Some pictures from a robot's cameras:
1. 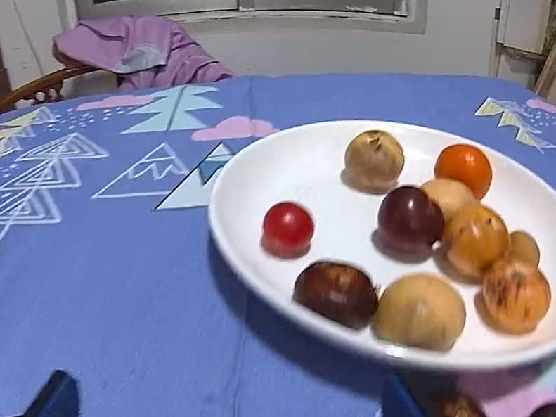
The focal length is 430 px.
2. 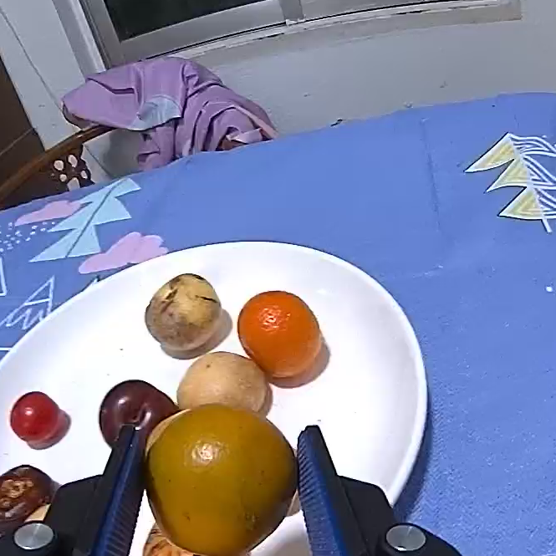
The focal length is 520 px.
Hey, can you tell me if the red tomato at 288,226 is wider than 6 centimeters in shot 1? no
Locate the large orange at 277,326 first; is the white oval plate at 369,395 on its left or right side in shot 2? right
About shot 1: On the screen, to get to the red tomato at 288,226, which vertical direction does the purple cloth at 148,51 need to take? down
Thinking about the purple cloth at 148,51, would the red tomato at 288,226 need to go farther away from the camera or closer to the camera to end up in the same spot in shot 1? farther
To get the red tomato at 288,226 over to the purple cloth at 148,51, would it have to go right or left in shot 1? left
